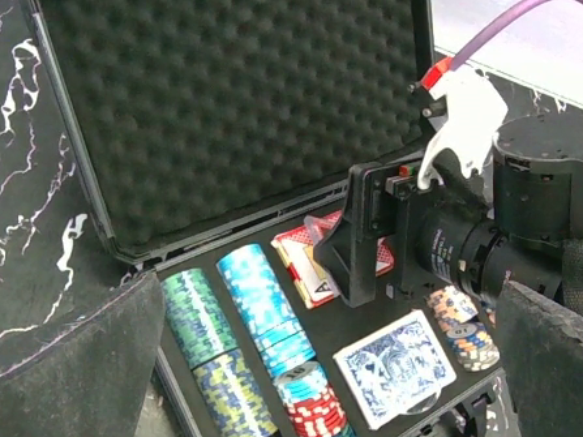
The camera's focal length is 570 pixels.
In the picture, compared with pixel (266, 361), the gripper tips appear higher.
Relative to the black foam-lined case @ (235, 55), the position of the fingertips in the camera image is lower.
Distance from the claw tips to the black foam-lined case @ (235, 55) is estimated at 34.6cm.
